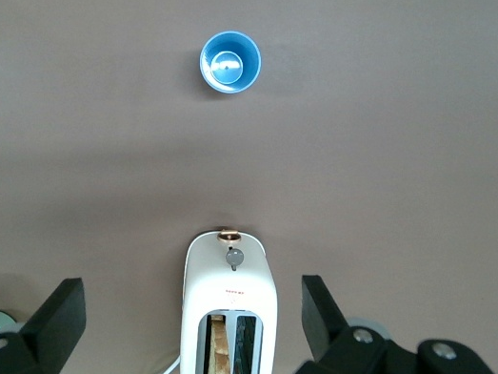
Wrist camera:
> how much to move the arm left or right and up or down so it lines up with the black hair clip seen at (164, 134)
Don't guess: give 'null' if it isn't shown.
null
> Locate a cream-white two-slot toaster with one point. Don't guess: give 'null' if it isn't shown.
(229, 304)
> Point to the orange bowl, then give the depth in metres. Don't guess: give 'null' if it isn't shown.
null
